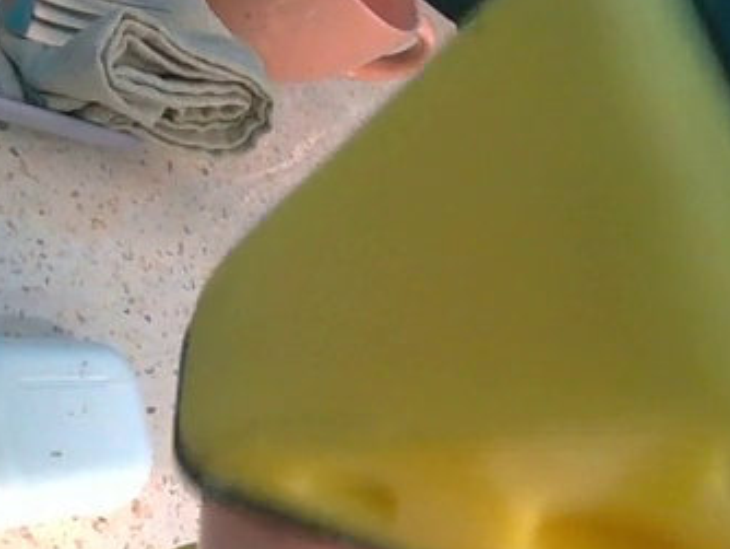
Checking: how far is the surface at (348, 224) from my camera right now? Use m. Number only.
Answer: 0.048
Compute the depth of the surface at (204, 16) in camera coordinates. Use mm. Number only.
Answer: 305
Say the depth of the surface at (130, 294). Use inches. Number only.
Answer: 10.5
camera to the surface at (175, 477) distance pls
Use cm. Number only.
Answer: 24.8
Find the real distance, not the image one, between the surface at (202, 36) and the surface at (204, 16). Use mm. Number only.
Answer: 35
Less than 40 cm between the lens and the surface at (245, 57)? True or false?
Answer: True.
